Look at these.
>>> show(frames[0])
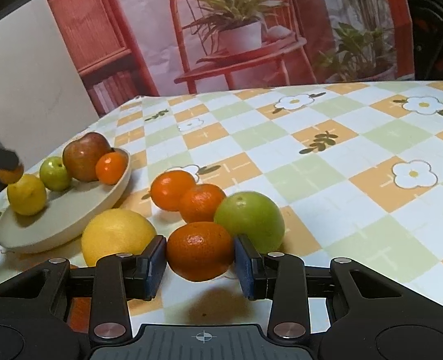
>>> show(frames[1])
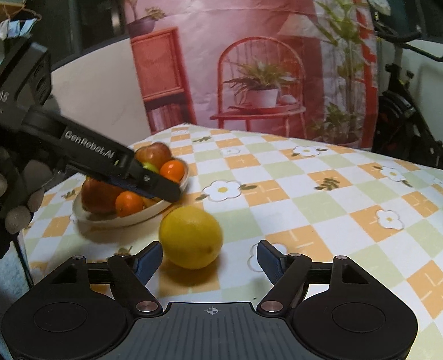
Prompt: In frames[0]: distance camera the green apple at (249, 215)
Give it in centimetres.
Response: about 18.0 cm

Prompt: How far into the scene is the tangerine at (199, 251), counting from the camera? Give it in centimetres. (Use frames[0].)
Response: about 13.5 cm

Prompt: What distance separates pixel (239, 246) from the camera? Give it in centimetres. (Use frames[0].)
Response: about 13.1 cm

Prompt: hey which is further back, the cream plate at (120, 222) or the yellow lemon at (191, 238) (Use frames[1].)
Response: the cream plate

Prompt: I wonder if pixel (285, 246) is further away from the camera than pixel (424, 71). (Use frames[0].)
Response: no

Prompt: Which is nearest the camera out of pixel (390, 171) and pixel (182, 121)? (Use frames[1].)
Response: pixel (390, 171)

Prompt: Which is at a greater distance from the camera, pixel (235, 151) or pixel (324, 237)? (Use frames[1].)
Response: pixel (235, 151)

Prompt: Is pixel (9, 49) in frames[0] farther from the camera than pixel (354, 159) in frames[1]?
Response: yes

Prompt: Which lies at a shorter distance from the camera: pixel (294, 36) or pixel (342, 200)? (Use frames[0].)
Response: pixel (342, 200)

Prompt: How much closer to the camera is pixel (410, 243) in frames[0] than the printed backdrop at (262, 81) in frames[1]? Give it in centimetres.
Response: 69.4 cm

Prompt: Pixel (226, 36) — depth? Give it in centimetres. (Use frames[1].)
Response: about 74.8 cm

